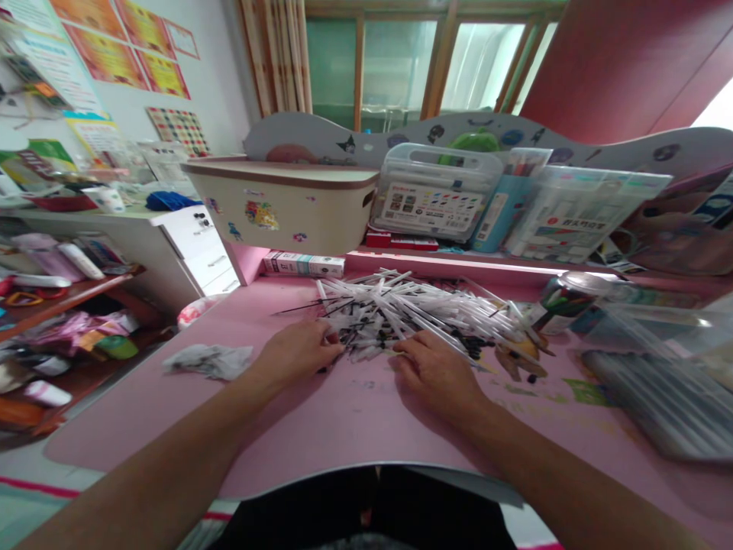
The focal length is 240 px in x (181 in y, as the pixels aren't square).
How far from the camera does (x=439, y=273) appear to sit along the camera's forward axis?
544 millimetres

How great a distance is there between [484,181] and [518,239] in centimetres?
12.2

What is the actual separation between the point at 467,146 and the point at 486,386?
0.45 metres

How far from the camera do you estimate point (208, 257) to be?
99.7 centimetres

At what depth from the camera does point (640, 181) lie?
0.26m

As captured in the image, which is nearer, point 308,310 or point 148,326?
point 308,310

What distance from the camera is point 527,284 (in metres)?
0.52

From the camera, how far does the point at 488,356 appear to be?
360 millimetres

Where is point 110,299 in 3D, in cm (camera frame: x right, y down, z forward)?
(-103.8, 13.0, 95.8)

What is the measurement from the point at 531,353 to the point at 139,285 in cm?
138.5

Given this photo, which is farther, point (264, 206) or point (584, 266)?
point (584, 266)

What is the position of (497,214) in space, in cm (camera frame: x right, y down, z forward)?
(19.0, -11.8, 34.4)

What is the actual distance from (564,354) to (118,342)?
1.38 m

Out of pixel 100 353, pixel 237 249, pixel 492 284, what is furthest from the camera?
pixel 100 353

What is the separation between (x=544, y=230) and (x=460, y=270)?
0.749 ft

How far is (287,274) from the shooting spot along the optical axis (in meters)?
0.55

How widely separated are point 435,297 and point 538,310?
0.569ft

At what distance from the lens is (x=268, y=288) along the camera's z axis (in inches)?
19.61

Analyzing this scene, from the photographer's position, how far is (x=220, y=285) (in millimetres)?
1118

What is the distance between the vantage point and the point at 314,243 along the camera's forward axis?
1.059 feet

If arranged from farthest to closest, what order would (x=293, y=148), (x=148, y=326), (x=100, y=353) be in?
(x=148, y=326), (x=100, y=353), (x=293, y=148)

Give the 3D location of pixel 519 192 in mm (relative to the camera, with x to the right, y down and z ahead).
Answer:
(210, -152, 324)
